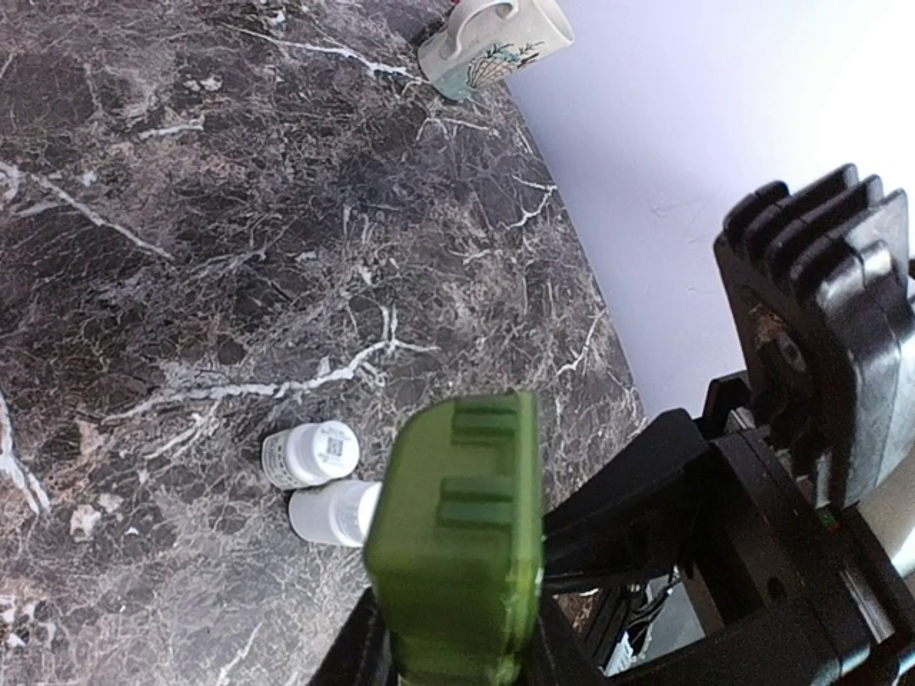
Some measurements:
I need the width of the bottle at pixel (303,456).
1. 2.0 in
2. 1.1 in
2.
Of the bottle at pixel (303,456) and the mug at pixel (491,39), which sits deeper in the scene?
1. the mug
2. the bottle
1.
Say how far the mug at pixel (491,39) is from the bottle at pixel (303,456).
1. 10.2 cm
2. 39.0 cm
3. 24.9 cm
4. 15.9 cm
2.
